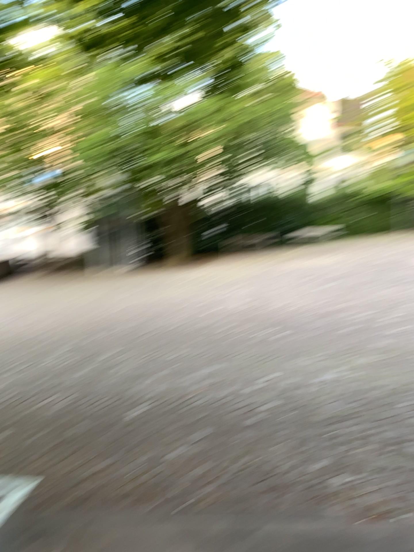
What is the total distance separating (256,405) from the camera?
416 centimetres

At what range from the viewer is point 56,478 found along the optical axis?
3178mm

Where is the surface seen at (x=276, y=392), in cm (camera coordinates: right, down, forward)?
(65, 113, 441)

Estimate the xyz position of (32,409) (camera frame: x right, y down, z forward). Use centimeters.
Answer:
(-179, 138, 469)

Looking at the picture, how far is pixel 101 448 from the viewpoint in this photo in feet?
11.9

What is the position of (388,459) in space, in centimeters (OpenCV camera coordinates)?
(121, 125, 310)

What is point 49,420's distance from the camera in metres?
4.33

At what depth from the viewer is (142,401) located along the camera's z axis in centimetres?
457

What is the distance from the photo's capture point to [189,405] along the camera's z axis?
170 inches

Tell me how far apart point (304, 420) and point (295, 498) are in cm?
109

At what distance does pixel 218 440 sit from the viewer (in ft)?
11.8

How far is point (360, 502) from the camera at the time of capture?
2633 millimetres

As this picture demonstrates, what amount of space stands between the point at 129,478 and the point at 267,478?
3.04 feet

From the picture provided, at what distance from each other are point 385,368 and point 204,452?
2256 mm

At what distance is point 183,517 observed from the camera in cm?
256
